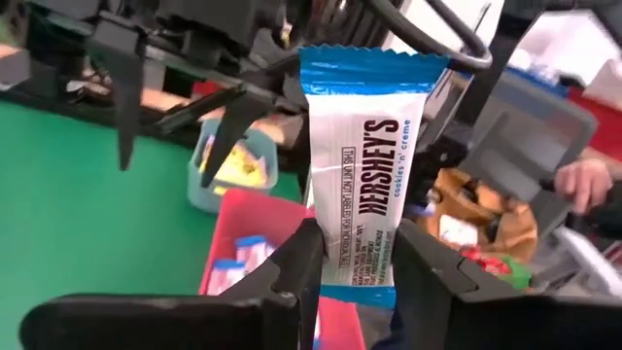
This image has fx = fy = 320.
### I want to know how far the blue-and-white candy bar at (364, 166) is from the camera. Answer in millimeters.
90

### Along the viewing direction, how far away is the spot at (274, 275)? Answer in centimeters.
6.5

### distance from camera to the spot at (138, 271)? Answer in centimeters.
28.2

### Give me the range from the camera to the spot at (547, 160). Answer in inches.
56.7

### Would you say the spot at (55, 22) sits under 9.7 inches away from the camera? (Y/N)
Y

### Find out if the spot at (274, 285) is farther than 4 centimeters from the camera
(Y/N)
Y

